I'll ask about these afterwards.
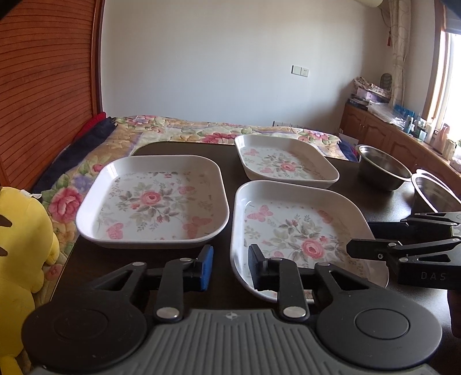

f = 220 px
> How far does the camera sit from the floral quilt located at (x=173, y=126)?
1.174 m
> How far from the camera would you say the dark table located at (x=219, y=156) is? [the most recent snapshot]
0.344 m
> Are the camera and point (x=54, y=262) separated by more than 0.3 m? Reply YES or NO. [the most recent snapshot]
YES
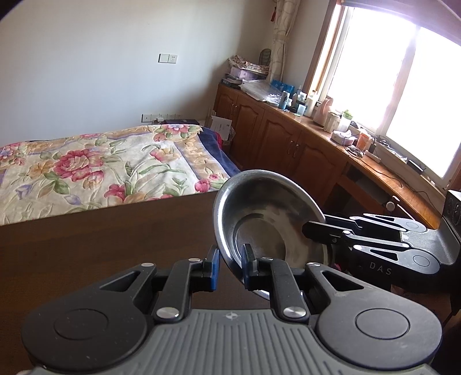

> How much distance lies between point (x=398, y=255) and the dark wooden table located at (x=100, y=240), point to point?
0.405 m
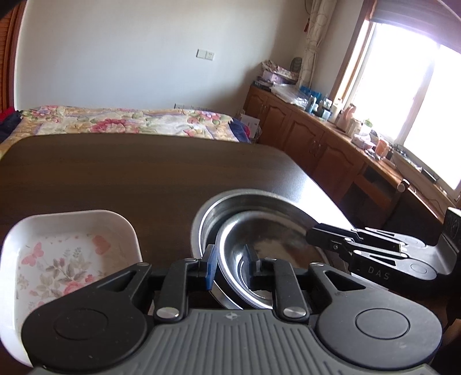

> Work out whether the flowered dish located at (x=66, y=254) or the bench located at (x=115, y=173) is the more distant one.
the bench
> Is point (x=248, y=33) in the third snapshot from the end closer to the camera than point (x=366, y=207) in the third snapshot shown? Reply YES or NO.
NO
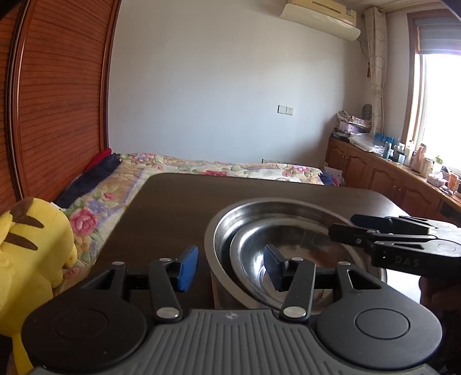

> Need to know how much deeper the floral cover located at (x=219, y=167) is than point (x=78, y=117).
0.649 m
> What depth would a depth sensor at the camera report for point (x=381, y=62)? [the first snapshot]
1.621 m
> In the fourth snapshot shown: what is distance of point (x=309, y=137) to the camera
2.284 m
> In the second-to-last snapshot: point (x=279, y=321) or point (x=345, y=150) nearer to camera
point (x=279, y=321)
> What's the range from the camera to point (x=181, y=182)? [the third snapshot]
0.341 m
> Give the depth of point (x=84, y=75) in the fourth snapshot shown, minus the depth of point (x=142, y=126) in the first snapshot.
-0.345 m
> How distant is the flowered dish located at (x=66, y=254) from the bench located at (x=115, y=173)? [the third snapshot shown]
0.174 m
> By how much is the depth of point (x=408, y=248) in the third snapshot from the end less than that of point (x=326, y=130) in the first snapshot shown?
2.005 m
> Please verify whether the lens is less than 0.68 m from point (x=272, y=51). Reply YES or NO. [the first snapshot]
NO
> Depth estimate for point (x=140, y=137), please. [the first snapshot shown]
0.967 m
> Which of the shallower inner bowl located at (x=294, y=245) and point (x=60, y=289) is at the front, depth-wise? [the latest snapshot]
the shallower inner bowl located at (x=294, y=245)
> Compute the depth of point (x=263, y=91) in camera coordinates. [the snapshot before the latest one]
2.008 m
